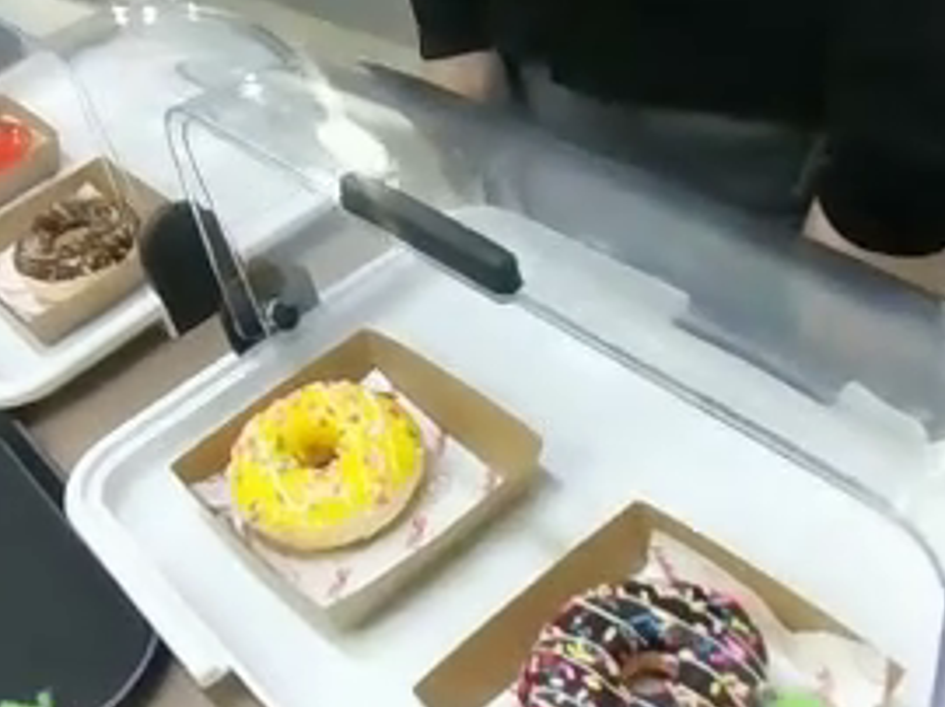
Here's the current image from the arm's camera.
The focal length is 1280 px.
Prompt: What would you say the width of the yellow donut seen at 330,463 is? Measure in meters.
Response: 0.092 meters

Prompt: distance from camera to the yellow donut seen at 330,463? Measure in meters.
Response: 0.594 meters

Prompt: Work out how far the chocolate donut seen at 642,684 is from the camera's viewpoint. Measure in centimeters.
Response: 43.8 centimeters

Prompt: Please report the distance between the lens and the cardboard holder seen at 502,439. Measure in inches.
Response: 22.0 inches

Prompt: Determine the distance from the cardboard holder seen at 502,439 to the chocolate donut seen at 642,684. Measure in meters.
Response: 0.151 meters

